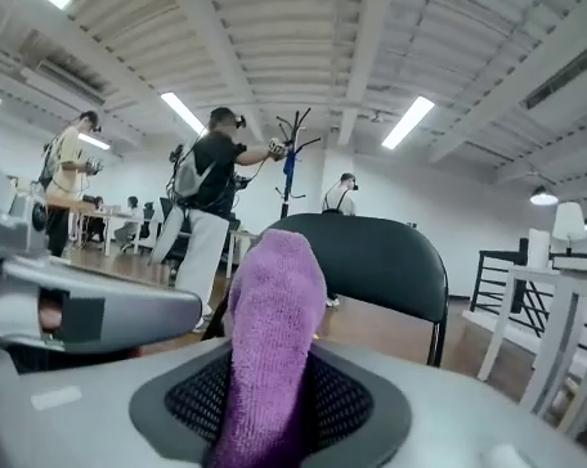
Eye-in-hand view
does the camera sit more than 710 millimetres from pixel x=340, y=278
no
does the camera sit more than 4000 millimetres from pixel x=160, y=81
no
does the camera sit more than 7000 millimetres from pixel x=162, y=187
no
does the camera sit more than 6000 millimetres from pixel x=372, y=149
no
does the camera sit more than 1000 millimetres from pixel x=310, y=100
yes
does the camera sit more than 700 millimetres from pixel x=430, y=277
no
